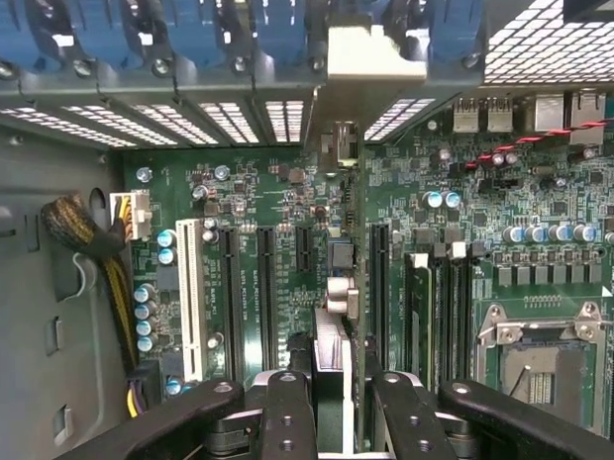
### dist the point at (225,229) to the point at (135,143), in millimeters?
61 millimeters or so.

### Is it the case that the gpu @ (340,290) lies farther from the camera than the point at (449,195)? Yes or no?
No

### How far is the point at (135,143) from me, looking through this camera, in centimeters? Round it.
That's 19 centimeters.

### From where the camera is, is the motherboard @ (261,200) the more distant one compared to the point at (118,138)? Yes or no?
Yes

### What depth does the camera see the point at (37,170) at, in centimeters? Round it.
The camera is 15 centimeters from the point at (37,170).

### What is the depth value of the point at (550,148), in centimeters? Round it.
About 22 centimeters from the camera.

